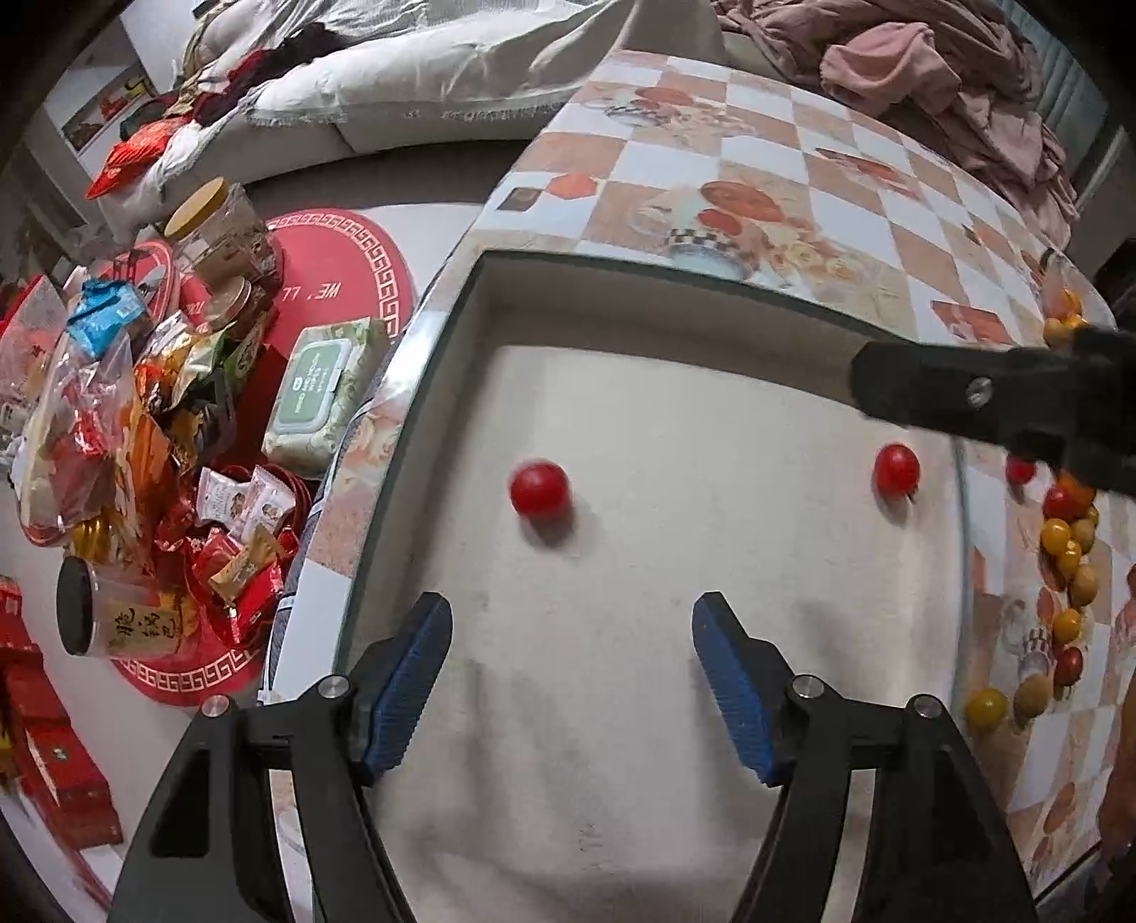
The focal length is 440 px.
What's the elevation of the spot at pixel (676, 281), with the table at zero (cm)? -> It's 3.0 cm up.
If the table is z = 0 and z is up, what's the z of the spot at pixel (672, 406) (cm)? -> Its height is 0.0 cm.
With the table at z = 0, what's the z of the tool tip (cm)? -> The drop is 2.2 cm.
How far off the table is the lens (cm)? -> The camera is at 15.7 cm.
